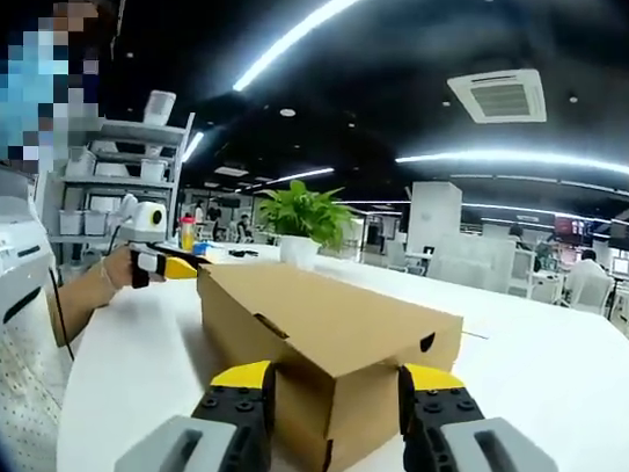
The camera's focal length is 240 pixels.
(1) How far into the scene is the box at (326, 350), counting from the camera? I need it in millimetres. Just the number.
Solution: 105
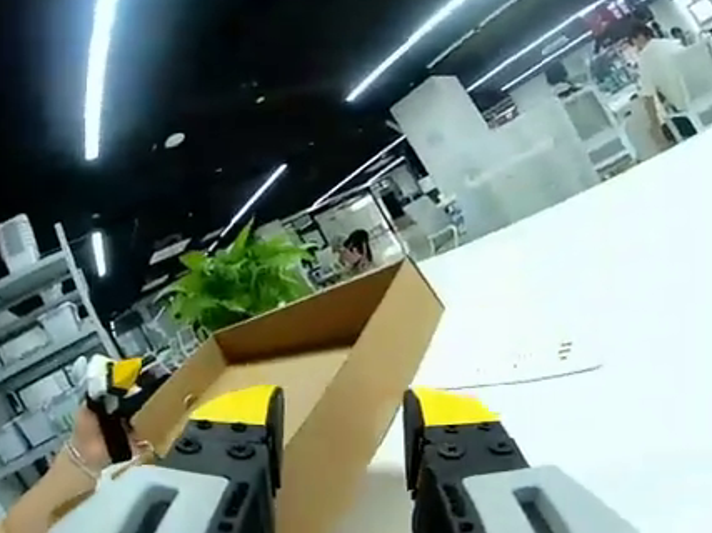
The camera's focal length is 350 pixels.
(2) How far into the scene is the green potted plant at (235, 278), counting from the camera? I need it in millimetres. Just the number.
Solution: 727
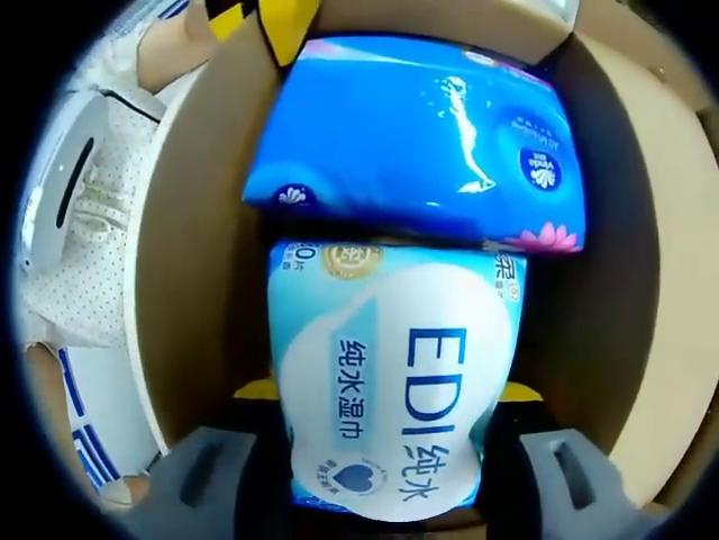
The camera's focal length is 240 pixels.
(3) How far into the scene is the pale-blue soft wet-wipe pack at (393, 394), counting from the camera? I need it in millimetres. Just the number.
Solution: 64
